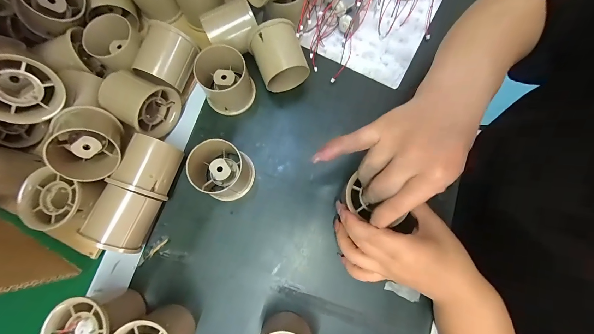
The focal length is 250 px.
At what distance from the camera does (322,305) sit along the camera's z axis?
0.252 metres

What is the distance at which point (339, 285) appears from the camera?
25.4 centimetres

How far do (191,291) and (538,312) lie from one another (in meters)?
0.368

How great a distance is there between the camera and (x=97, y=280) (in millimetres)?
262

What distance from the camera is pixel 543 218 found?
0.965ft

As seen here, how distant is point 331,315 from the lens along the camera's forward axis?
0.825ft

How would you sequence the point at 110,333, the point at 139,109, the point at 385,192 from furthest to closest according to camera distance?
the point at 139,109 > the point at 110,333 > the point at 385,192

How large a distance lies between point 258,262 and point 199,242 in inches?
2.57

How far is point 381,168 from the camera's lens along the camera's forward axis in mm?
180

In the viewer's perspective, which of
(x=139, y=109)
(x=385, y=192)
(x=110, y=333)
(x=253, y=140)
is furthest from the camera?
(x=253, y=140)

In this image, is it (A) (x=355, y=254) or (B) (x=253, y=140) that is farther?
(B) (x=253, y=140)

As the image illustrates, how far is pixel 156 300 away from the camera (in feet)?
0.835

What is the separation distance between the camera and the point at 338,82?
0.301 meters

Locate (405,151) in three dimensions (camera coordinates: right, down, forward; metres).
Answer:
(0.071, -0.010, 0.166)

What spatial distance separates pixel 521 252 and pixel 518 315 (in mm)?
70

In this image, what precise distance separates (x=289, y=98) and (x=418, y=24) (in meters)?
0.182

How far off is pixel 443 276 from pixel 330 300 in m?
0.110

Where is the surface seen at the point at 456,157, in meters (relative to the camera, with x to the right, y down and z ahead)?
(0.099, -0.006, 0.159)

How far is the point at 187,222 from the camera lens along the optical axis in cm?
26.9

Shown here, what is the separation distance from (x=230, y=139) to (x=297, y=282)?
16.9 cm

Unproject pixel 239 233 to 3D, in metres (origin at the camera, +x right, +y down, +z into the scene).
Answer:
(-0.060, 0.069, 0.265)

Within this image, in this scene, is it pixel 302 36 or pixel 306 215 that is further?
pixel 302 36

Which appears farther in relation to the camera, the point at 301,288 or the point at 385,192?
the point at 301,288
